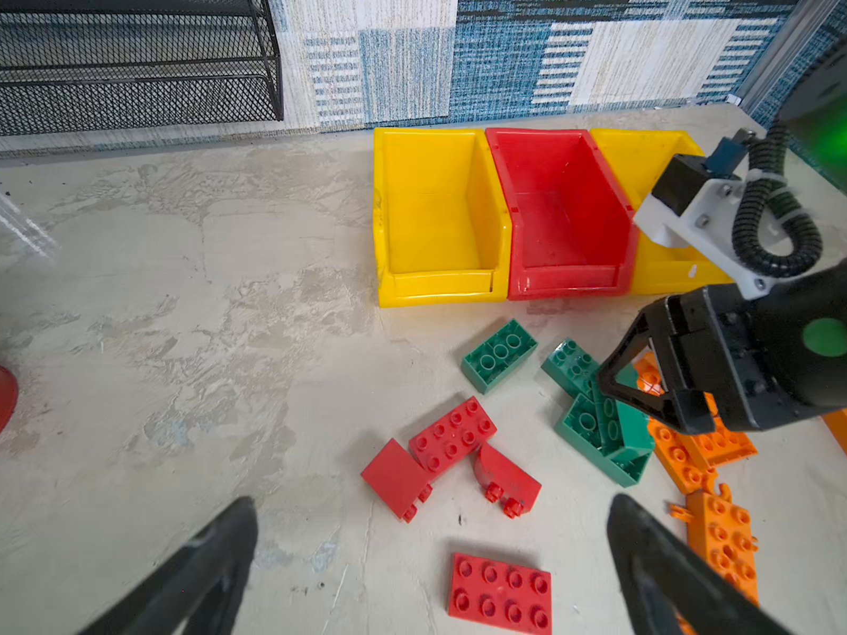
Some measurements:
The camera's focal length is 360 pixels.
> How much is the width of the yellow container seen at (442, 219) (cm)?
12.1 cm, roughly.
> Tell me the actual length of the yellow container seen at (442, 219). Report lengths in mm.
Looks like 181 mm.
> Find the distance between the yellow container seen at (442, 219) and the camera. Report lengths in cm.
It's 41.8 cm away.
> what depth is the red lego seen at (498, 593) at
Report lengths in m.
Its depth is about 0.225 m.
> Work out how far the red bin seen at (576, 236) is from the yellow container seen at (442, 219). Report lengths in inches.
I'd say 6.2 in.
